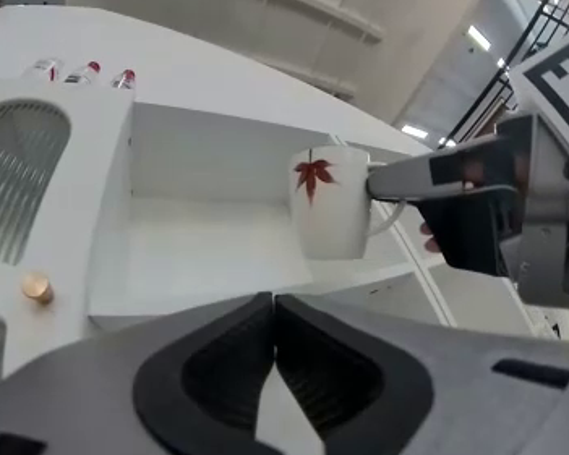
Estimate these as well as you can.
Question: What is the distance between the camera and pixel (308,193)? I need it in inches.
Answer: 8.0 in.

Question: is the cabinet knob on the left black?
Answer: No, the knob on the left is a gold or copper color.

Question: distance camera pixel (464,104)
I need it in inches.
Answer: 195.1 in.

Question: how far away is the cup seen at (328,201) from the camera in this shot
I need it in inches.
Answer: 7.8 in.

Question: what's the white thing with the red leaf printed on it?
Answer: a mug

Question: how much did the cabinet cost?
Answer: Can't tell the cabinet's price from a photo.

